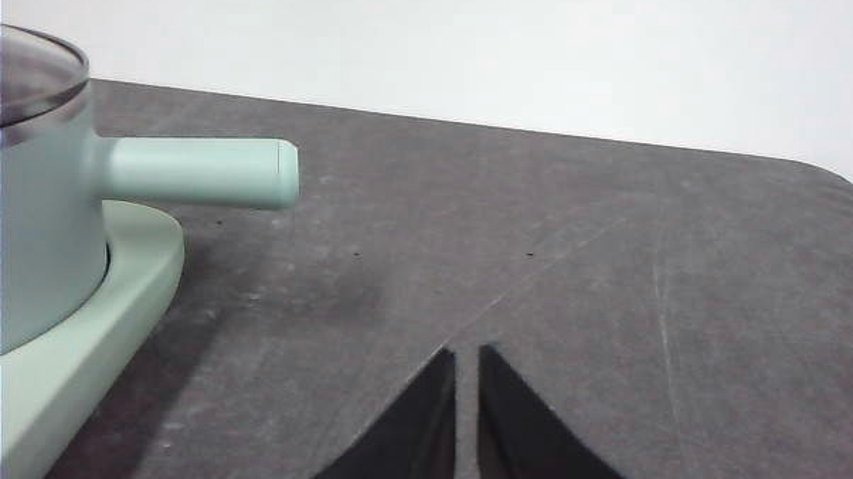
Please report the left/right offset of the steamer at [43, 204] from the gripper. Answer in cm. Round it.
Left by 16 cm.

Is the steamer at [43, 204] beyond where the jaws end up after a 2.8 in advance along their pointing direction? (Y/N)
Y.

